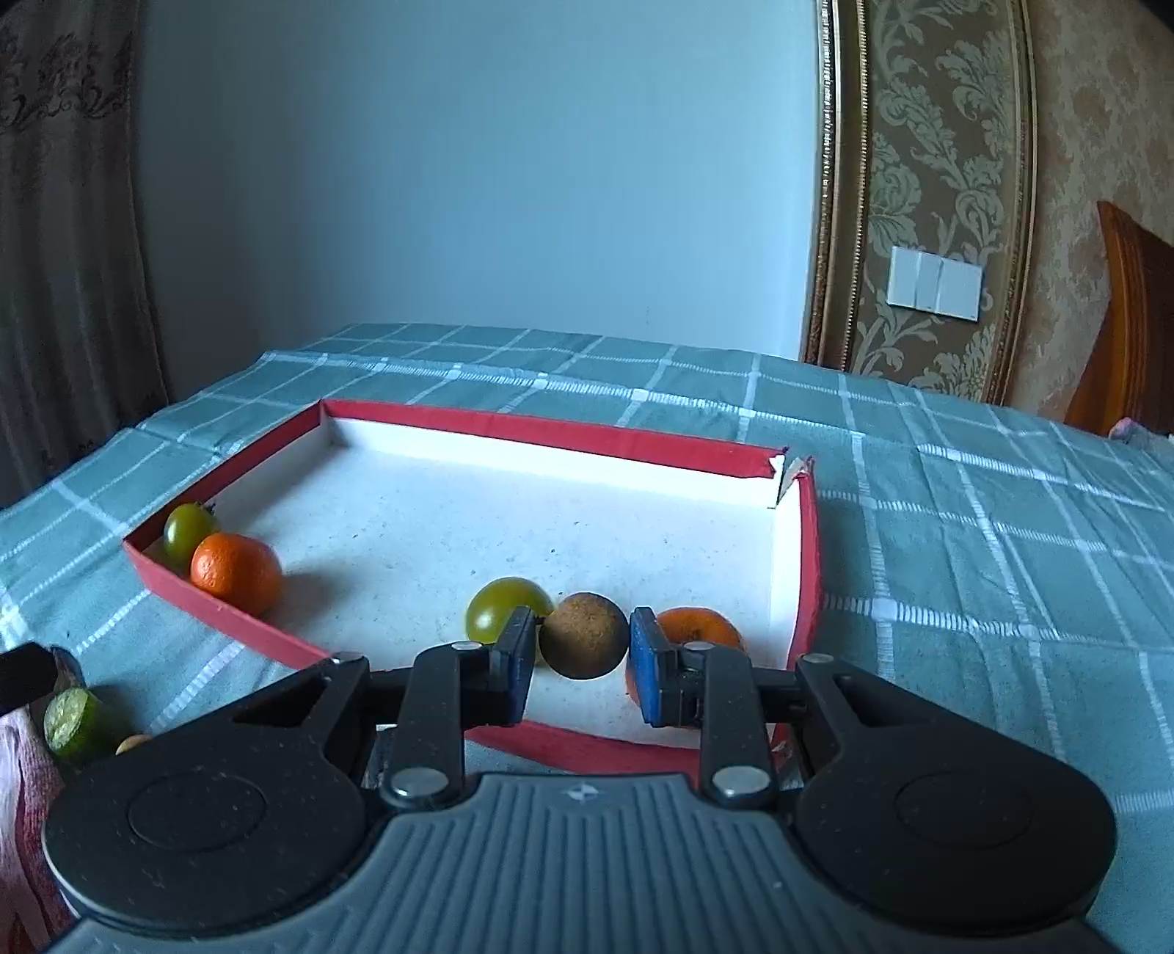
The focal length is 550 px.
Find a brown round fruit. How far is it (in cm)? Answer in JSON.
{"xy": [585, 634], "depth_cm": 13.8}
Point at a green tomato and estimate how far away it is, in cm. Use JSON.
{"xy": [486, 614], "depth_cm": 19.6}
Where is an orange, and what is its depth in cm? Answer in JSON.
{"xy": [234, 568], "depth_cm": 19.9}
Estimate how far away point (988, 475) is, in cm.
34.7
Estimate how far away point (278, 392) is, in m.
0.490
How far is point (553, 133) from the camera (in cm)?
68.8
